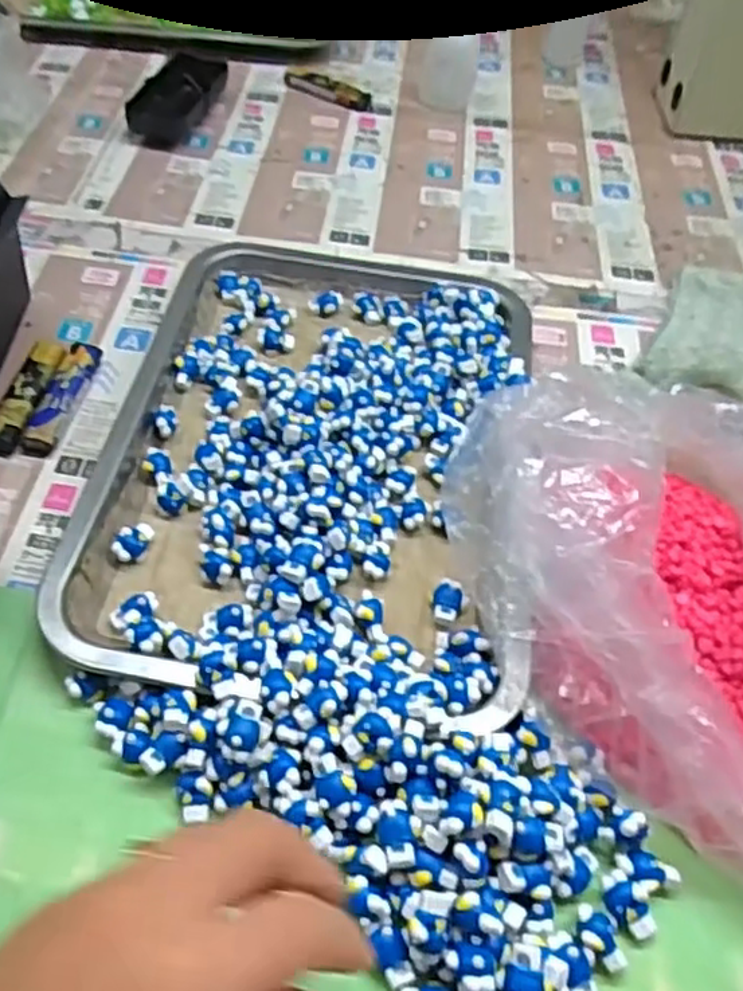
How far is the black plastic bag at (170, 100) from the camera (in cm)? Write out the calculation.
Edge pixels: (211, 59), (144, 145)
Physical span ≈ 8.7 cm
Span in pixels = √((211 − 144)² + (145 − 59)²) = 109 px
Focal length ≈ 830 px
Depth = focal length × physical span / span in pixels = 830 × 8.7 / 109 = 66.2 cm
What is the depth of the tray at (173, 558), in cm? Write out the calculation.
Edge pixels: (38, 626), (523, 626)
Physical span ≈ 25.3 cm
Span in pixels = 523 − 38 = 485 px
Depth = focal length × physical span / span in pixels = 830 × 25.3 / 485 = 43.3 cm
